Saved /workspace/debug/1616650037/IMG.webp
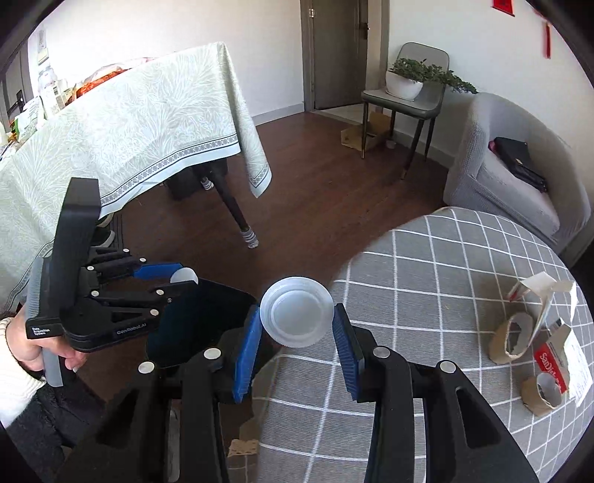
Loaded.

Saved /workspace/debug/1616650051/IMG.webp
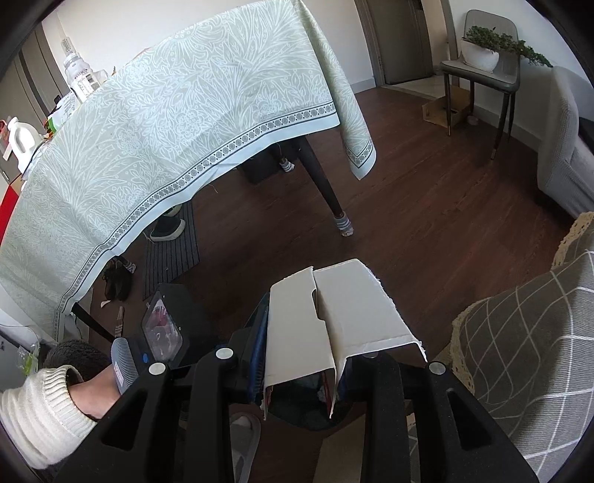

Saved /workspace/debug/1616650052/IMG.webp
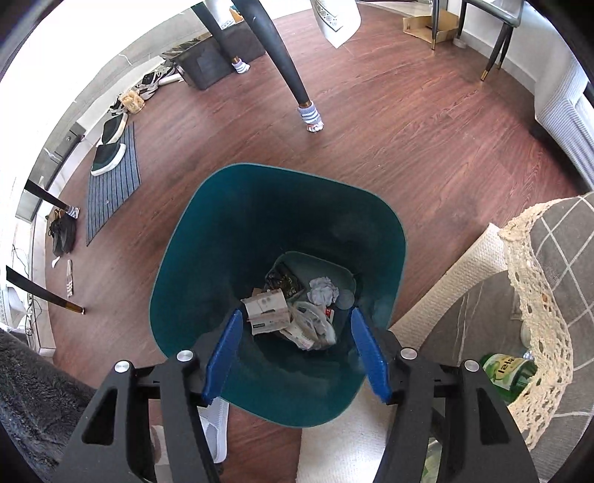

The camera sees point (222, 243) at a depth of 30.4 centimetres.
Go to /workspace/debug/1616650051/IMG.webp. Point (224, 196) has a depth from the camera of 117.4 centimetres.
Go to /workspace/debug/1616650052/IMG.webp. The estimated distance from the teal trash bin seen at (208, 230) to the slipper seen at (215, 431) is 44.2 centimetres.
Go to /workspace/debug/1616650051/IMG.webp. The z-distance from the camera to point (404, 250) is 67.8 centimetres.
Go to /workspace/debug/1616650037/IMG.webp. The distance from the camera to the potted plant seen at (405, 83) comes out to 88.0 centimetres.
